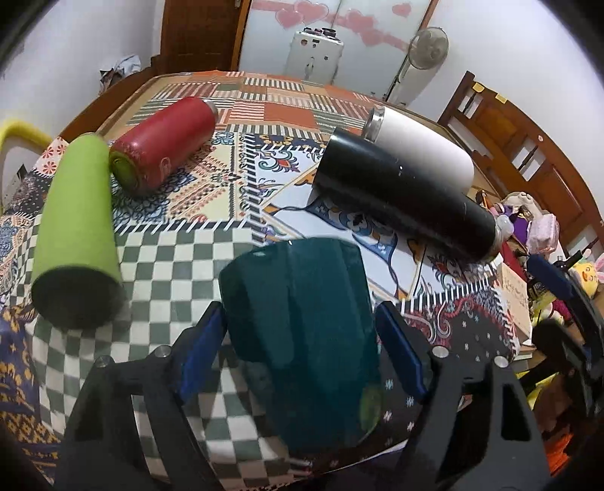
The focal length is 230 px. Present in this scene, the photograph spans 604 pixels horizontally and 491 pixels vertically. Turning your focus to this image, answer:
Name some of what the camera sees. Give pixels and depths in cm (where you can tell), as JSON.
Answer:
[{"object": "cloth-covered table", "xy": [181, 264], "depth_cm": 14.5}, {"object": "white flask", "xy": [419, 150], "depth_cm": 20.0}, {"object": "dark teal cup", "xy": [302, 328], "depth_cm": 8.2}, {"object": "red flask", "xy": [165, 143], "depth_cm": 15.4}, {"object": "green bottle", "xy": [77, 234]}, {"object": "black flask", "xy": [404, 196], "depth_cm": 17.4}]

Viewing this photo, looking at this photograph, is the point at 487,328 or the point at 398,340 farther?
the point at 487,328

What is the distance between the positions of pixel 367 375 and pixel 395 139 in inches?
8.10

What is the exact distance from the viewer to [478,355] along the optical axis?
14.9 cm

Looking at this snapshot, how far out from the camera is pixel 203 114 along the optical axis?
0.188m

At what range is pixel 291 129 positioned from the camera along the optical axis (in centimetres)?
63.7

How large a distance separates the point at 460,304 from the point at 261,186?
222mm

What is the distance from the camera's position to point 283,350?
0.081m

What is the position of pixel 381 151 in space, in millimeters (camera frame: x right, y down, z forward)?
(66, -76, 175)

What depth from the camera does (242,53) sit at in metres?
1.390

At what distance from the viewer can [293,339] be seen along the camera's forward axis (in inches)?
3.19

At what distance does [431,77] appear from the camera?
4.405 feet

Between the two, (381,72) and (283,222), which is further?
(381,72)

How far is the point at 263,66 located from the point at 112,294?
2.100 m

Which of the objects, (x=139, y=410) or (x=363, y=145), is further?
(x=363, y=145)

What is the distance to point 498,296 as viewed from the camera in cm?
20.2

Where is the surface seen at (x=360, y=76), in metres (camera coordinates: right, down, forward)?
(0.532, -1.531, 1.674)

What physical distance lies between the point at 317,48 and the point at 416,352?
5.794 feet
